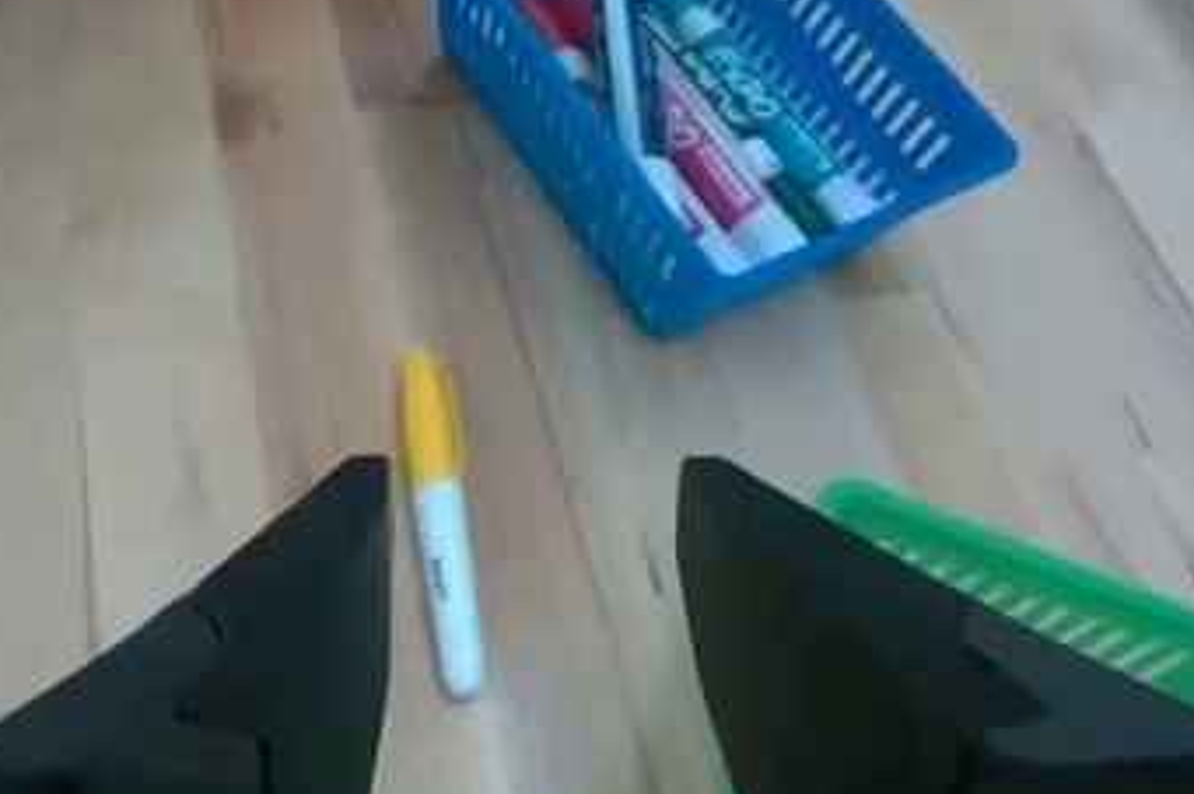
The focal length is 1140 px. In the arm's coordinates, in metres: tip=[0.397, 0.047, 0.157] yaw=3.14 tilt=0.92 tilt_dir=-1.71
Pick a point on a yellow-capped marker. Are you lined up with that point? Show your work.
Yellow-capped marker: at (439, 515)
Spot straight below the gripper: (347, 780)
Error right in the image ~ 0.019 m
Error up in the image ~ 0.060 m
Image right, in the arm's axes = (cos(yaw), sin(yaw)) = (cos(3.14), sin(3.14)) = (-1.000, 0.002)
Image up, in the arm's axes = (-sin(yaw), cos(yaw)) = (-0.002, -1.000)
Move = error right * image right + error up * image up = 0.019 * (-1.000, 0.002) + 0.060 * (-0.002, -1.000) = (-0.019, -0.060) m
Goal = tip + move = (0.397, 0.047) + (-0.019, -0.060) = (0.378, -0.013) m
Length of the move = sqrt((-0.019)**2 + (-0.060)**2) = 0.063 m
Lined up (within 0.02 m)? 0.063 >= 0.02, so no
